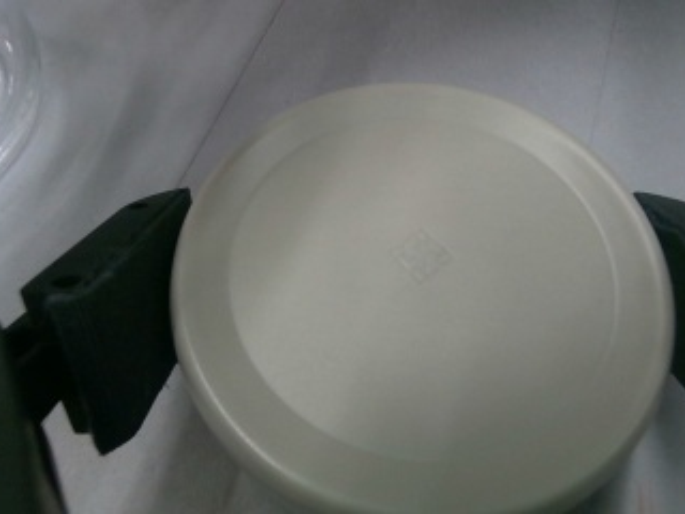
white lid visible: Yes
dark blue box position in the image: No dark blue box in this image
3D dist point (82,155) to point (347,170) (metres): 0.079
